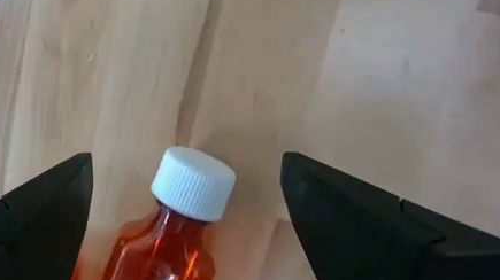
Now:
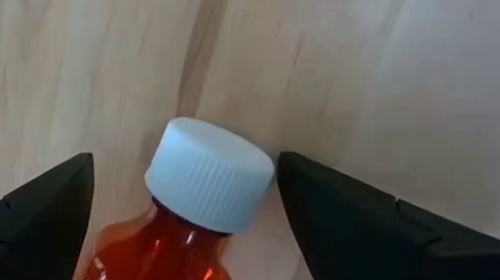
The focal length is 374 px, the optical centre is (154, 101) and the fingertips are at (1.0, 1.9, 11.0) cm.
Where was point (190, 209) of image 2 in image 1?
[181, 206]
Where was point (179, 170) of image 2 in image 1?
[173, 180]
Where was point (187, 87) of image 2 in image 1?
[181, 128]
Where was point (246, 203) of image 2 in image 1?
[219, 200]
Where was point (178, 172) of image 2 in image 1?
[172, 181]
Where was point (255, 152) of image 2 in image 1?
[223, 166]
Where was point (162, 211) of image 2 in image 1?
[163, 208]
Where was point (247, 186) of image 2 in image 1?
[218, 189]
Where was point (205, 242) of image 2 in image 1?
[193, 229]
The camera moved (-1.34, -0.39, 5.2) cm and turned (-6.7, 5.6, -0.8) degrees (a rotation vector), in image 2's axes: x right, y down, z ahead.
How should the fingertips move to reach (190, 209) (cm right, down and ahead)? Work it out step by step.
In image 1: (181, 206)
Lens distortion: small
Corrected for the turn = (181, 206) rotated by (6.7, -5.6, 0.8) degrees = (143, 160)
Disparity in y = 160 - 209 = -49 px
Pixels from centre = 160 - 101 = 59 px
Depth = (focal length * move down - pixels from centre * move ahead) / disparity = (374 * (-0.39) - 59 * 5.2) / (-49) = (-145.86 - 306.8) / (-49) = -452.66 / (-49) = 9.2 cm
Right of the camera = (x - centre x) * depth / focal length = (190 - 154) * 9.2 / 374 = 0.9 cm
Down from the camera = (y - centre y) * depth / focal length = (209 - 101) * 9.2 / 374 = 2.7 cm
Offset = (right, down, depth) - fingertips = (0.9, 2.7, 9.2) - (1.0, 1.9, 11.0) = (-0.1, 0.8, -1.8) cm
If I closed now, would that point be between the fingertips? yes
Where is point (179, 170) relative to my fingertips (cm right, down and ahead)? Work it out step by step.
In image 1: (173, 180)
Lens distortion: small
Corrected for the turn = (173, 180) rotated by (6.7, -5.6, 0.8) degrees = (136, 135)
Disparity in x = 136 - 179 = -43 px
Pixels from centre = 136 - 154 = -18 px
Depth = (focal length * move right - pixels from centre * move ahead) / disparity = (374 * (-1.34) - (-18) * 5.2) / (-43) = (-501.16 - (-93.6)) / (-43) = -407.56 / (-43) = 9.5 cm
Right of the camera = (x - centre x) * depth / focal length = (179 - 154) * 9.5 / 374 = 0.6 cm
Down from the camera = (y - centre y) * depth / focal length = (170 - 101) * 9.5 / 374 = 1.8 cm
Offset = (right, down, depth) - fingertips = (0.6, 1.8, 9.5) - (1.0, 1.9, 11.0) = (-0.4, -0.1, -1.5) cm
If I closed now, would that point be between the fingertips? yes
